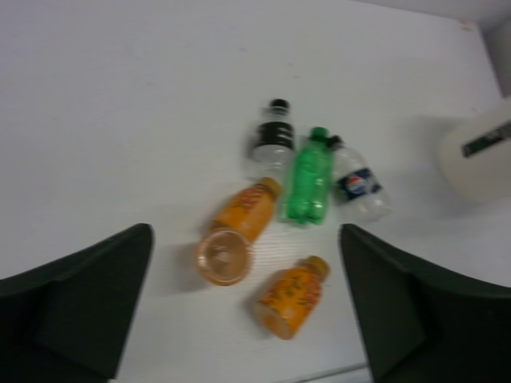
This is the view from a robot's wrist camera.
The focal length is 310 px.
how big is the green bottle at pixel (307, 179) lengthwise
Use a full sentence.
Measured end to end, the green bottle at pixel (307, 179) is approximately 0.160 metres.

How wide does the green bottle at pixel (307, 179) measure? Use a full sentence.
To fit around the green bottle at pixel (307, 179), the fingers should spread 0.061 metres.

